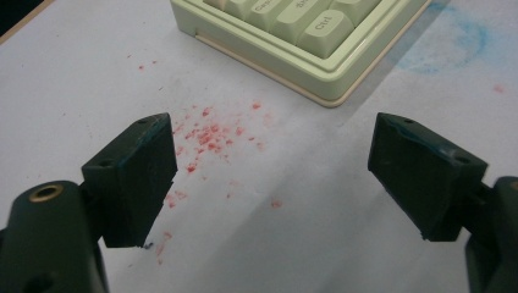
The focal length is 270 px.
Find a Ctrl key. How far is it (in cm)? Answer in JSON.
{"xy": [331, 27], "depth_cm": 12.1}
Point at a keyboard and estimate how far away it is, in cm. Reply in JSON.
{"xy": [315, 43], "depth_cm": 12.3}
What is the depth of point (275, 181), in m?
0.127
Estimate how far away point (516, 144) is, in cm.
10.3
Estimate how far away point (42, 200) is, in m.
0.064
